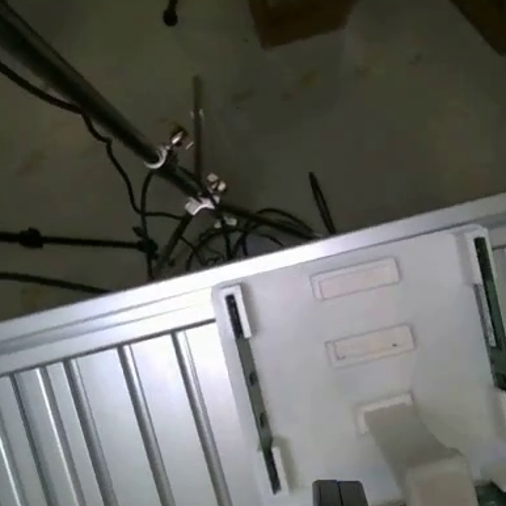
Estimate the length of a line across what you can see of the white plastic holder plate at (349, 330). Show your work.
True size ≈ 17.9 cm
Opposite edges: (237, 408), (488, 352)
Size in pixels = √((488 − 237)² + (408 − 352)²) = 257 px
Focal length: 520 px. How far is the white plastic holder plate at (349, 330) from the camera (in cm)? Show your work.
Distance from the camera = focal length × true size / size in pixels = 520 × 17.9 / 257 = 36.2 cm
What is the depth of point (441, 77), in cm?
120.4
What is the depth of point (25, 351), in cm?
36.1
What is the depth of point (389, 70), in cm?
120.2
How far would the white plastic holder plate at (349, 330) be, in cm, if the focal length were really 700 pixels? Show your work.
Distance from the camera = focal length × true size / size in pixels = 700 × 17.9 / 257 = 48.8 cm
